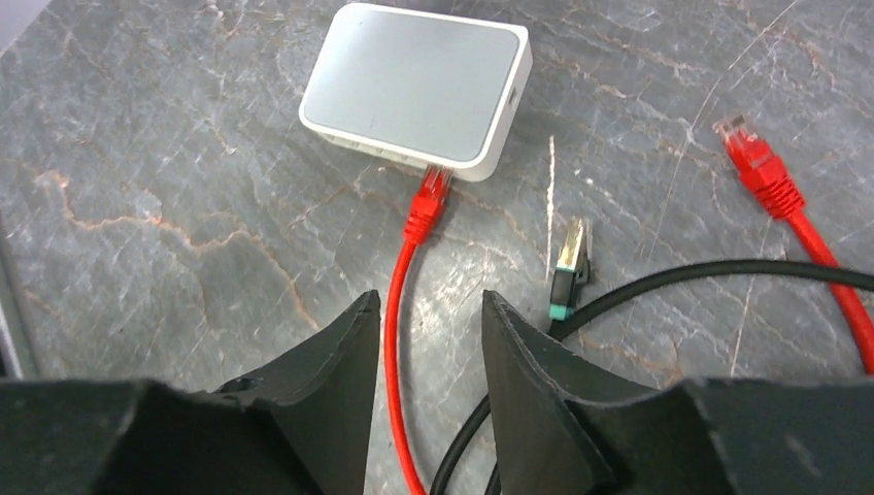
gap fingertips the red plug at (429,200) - 0.069 metres.
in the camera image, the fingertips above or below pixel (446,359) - Above.
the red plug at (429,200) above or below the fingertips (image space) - Above.
